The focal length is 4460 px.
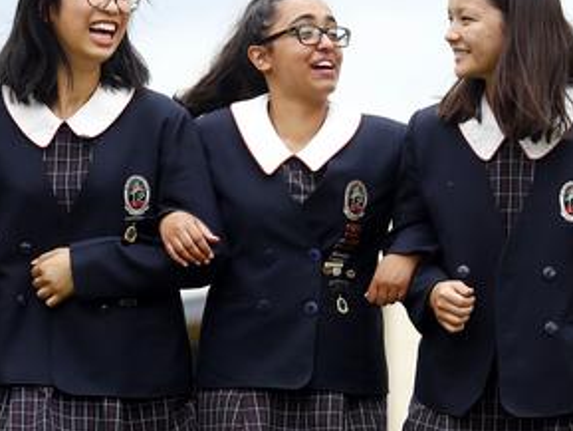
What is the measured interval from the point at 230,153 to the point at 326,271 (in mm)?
444

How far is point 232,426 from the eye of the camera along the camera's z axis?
12.2 metres

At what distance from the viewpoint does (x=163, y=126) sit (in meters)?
12.3

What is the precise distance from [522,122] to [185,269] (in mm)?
991

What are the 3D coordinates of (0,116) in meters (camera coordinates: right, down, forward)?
(-0.79, -0.27, 12.25)

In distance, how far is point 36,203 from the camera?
1208 cm

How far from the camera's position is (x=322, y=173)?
1238cm

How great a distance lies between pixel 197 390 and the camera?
1237 cm

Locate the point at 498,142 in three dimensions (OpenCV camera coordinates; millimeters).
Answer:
(570, -197, 12000)

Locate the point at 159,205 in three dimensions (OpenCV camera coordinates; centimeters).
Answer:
(-35, -3, 1219)

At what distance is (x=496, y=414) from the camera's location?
1193 centimetres

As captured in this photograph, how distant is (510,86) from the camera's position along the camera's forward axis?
11893 mm

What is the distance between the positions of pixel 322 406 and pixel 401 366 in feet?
47.9

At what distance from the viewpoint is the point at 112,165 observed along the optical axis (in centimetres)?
1211

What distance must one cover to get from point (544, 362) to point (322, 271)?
0.85 metres

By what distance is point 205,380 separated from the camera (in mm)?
12309

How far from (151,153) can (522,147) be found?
3.38 feet

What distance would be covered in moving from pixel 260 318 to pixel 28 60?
3.17 feet
